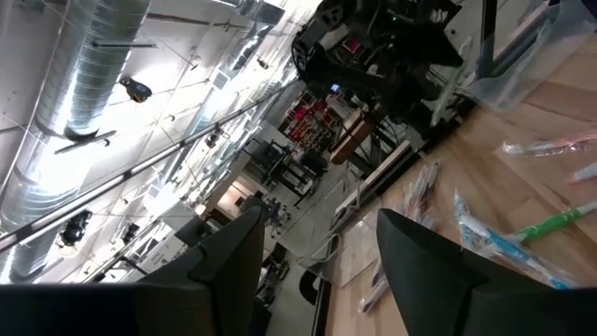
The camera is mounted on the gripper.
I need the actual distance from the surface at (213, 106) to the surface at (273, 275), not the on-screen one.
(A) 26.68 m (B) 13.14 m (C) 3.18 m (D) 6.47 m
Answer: C
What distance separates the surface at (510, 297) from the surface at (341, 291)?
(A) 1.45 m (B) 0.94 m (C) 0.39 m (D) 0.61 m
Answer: D
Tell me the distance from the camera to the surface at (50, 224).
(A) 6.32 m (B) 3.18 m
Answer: B
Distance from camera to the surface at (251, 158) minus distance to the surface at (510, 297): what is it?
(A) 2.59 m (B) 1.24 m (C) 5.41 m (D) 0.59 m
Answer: C
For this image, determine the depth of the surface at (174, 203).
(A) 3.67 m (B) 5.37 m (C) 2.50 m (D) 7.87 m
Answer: B
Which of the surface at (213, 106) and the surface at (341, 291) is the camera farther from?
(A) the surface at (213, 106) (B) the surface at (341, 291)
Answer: A
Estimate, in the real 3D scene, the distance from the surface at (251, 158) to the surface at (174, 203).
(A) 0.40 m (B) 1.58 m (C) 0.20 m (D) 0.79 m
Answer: B
